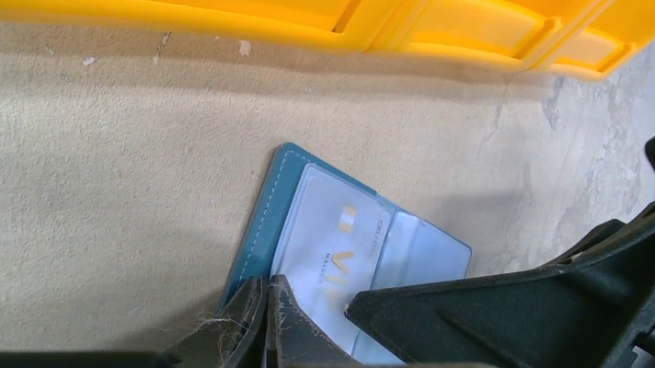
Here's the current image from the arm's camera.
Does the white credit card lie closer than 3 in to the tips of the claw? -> Yep.
